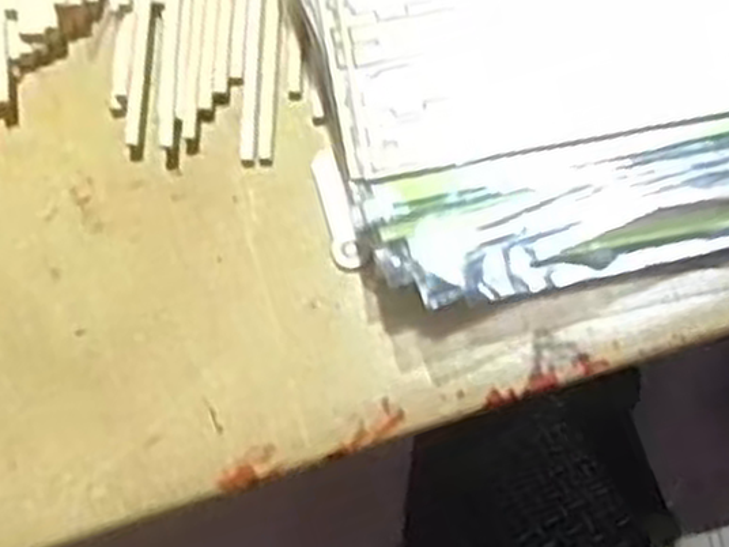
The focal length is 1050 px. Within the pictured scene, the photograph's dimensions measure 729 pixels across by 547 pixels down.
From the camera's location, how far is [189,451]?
374mm

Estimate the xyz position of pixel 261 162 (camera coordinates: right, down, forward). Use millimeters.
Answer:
(-35, -40, 397)

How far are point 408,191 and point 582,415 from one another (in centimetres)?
25.3

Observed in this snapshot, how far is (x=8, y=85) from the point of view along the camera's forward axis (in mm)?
415

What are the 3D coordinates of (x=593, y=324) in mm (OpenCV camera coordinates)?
(80, 18, 357)

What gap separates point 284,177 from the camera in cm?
39.3

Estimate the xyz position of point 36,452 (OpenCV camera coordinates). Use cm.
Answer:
(-10.9, 6.1, 38.3)

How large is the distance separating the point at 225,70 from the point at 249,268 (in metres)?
0.076

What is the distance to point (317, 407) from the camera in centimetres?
36.9

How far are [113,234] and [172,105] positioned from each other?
5.1 centimetres

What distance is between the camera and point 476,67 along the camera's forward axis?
33.8cm

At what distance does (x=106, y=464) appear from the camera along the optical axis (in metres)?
0.378

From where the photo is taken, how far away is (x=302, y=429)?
1.209 ft

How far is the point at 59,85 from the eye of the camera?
41.7cm

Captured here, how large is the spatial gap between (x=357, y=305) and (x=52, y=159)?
12.7 cm

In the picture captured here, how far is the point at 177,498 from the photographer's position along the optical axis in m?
0.371

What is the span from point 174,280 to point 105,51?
92 millimetres
